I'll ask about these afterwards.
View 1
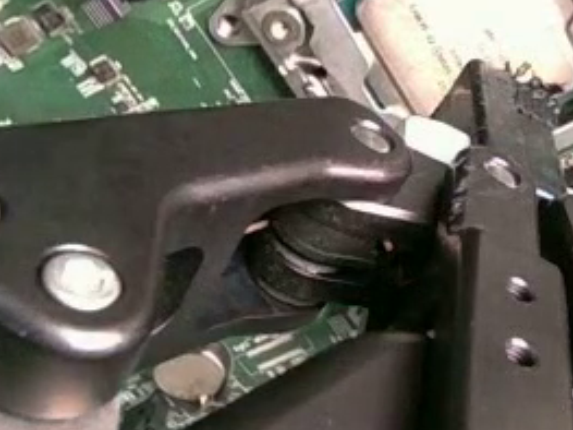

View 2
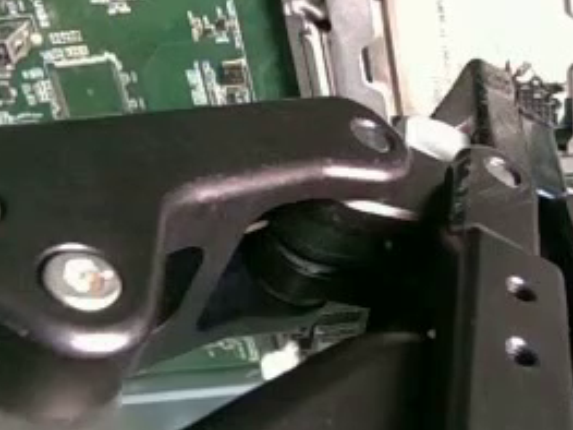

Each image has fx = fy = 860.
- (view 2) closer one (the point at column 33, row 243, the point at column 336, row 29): point at column 33, row 243
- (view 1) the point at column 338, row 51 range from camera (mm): 194
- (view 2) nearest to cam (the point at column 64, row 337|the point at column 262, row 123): point at column 64, row 337
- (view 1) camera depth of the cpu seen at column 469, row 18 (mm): 185
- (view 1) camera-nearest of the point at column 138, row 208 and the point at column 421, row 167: point at column 138, row 208
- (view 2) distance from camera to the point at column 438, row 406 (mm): 78
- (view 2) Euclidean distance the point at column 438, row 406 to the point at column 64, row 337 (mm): 33
